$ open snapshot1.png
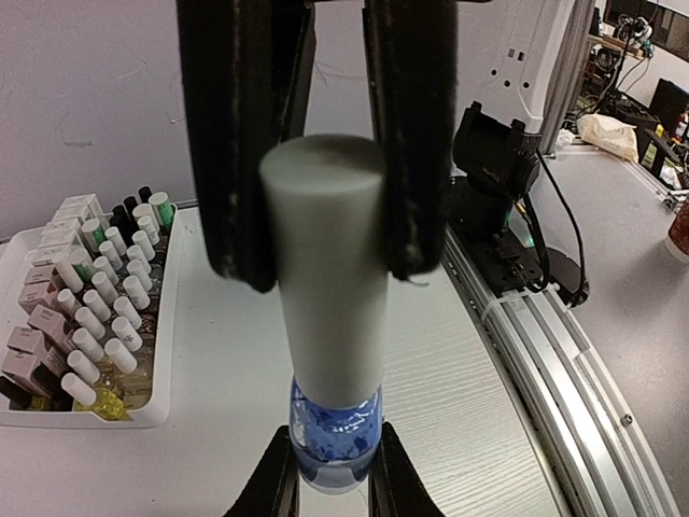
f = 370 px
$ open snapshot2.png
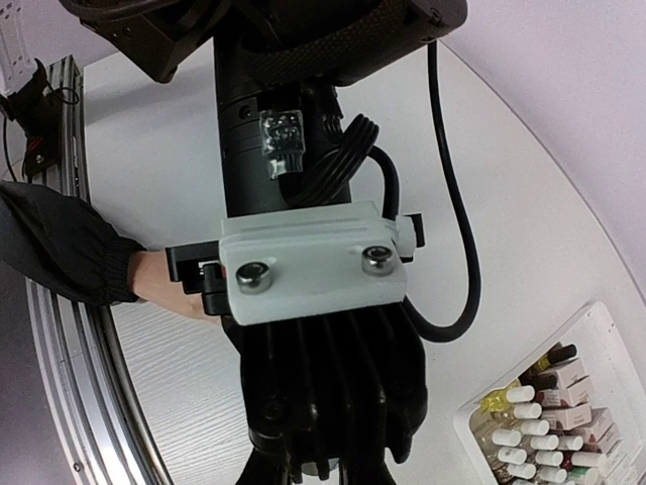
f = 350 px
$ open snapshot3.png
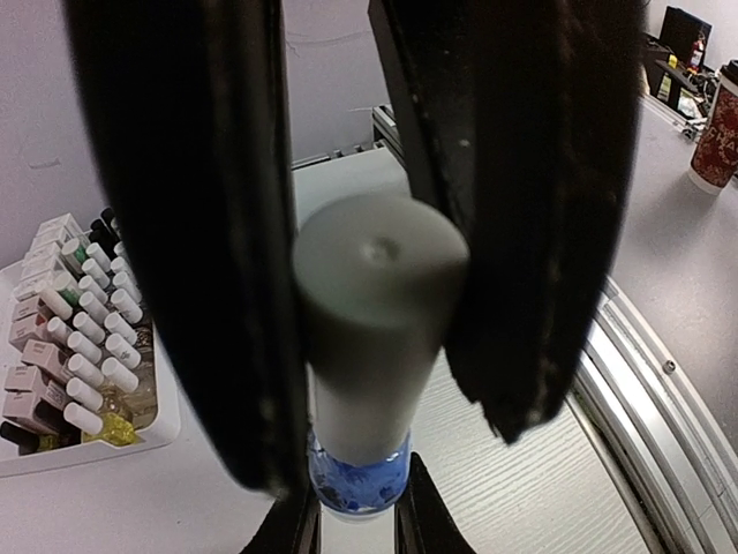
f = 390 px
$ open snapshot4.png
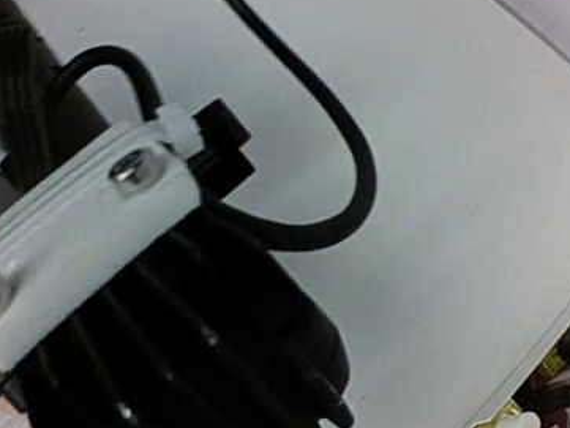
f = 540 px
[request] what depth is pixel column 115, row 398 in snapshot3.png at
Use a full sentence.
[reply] Pixel column 115, row 398 in snapshot3.png appears at a camera distance of 26.1 centimetres.
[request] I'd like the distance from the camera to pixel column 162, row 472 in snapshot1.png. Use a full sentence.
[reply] The image puts pixel column 162, row 472 in snapshot1.png at a depth of 23.4 centimetres.
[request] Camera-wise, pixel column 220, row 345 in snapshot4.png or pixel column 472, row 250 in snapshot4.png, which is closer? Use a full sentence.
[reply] Between pixel column 220, row 345 in snapshot4.png and pixel column 472, row 250 in snapshot4.png, the one more in the foreground is pixel column 220, row 345 in snapshot4.png.
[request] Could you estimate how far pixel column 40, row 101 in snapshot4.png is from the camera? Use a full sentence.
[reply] From where the picture was taken, pixel column 40, row 101 in snapshot4.png is about 12.3 centimetres away.
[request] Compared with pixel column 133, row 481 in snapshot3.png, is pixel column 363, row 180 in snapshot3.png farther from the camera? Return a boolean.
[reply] true
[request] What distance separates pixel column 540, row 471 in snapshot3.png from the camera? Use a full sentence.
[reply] Pixel column 540, row 471 in snapshot3.png appears at a camera distance of 23.8 centimetres.
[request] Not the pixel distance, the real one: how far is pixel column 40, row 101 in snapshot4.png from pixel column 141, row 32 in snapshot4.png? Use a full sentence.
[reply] Pixel column 40, row 101 in snapshot4.png and pixel column 141, row 32 in snapshot4.png are 37.5 centimetres apart.
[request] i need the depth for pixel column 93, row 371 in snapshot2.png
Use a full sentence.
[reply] The distance from the camera to pixel column 93, row 371 in snapshot2.png comes out to 31.3 centimetres.
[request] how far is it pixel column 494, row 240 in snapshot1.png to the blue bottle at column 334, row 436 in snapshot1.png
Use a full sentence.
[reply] In the real scene, pixel column 494, row 240 in snapshot1.png and the blue bottle at column 334, row 436 in snapshot1.png are separated by 38.3 centimetres, point to point.
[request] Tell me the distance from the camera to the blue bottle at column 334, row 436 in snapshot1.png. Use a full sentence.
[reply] From the look of it, the blue bottle at column 334, row 436 in snapshot1.png is 6.2 centimetres from the camera.
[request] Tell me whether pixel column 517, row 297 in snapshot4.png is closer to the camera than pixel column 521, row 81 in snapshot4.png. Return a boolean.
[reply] true
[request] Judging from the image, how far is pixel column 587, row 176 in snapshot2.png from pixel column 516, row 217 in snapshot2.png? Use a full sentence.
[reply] The 3D distance between pixel column 587, row 176 in snapshot2.png and pixel column 516, row 217 in snapshot2.png comes to 20.4 centimetres.
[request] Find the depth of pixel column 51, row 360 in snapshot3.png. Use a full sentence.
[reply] Pixel column 51, row 360 in snapshot3.png sits 24.8 centimetres from the camera.
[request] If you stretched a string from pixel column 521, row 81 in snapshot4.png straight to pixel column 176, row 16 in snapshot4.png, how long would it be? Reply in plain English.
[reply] Straight-line distance, pixel column 521, row 81 in snapshot4.png to pixel column 176, row 16 in snapshot4.png: 33.6 centimetres.
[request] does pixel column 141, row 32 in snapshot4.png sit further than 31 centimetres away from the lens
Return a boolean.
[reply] true
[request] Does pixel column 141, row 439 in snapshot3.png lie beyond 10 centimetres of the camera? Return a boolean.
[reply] true
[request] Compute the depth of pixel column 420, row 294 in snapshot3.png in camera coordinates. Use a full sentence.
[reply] Pixel column 420, row 294 in snapshot3.png lies at roughly 3.8 centimetres from the camera.
